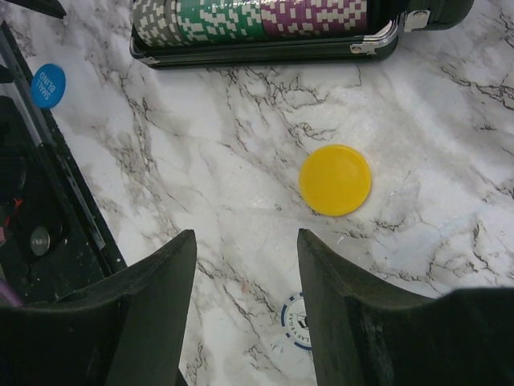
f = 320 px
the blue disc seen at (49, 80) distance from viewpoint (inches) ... 13.6
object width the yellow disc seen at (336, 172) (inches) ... 1.9
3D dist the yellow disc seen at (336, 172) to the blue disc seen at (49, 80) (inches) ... 13.0
